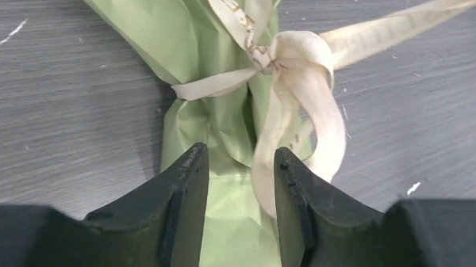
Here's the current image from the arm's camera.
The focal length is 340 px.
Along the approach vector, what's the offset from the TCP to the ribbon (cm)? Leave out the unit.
5.1
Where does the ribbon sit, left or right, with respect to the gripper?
right
